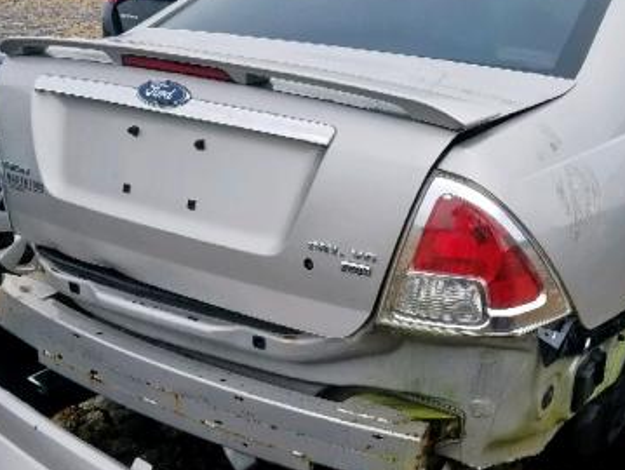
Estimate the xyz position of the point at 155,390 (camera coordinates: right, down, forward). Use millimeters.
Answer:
(-334, 334, 2005)

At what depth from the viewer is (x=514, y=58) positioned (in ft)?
7.34

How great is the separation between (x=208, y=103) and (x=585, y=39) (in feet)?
3.19

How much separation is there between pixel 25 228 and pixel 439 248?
1.14 m

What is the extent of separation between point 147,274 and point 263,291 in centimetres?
33

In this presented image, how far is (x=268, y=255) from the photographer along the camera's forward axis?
183 cm

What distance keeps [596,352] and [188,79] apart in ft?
3.52

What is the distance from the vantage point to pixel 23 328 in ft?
7.49

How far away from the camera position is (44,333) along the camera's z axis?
2221mm

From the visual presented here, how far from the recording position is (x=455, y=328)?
1722 millimetres

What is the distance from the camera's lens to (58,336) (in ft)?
7.15

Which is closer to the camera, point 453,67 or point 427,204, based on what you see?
point 427,204

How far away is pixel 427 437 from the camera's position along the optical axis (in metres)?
1.78

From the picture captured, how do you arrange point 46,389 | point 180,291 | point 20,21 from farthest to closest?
point 20,21 > point 46,389 > point 180,291

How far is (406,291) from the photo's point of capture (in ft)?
5.67

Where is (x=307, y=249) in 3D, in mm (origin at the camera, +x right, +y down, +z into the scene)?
(-9, 29, 1782)

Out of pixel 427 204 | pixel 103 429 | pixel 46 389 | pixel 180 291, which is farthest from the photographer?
pixel 103 429

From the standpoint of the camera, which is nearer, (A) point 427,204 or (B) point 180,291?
(A) point 427,204

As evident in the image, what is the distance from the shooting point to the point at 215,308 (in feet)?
6.50

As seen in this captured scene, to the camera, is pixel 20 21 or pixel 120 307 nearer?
pixel 120 307

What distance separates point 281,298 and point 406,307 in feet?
0.86

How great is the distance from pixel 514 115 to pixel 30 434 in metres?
1.22

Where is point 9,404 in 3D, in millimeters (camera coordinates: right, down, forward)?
(-661, 373, 2080)
